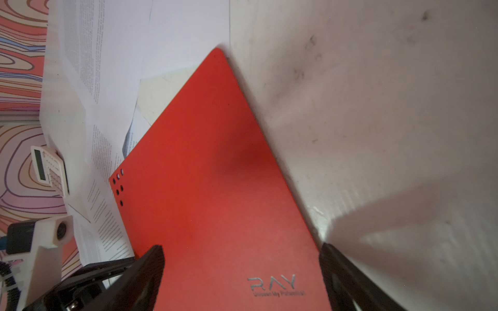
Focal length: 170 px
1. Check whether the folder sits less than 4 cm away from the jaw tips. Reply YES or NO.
NO
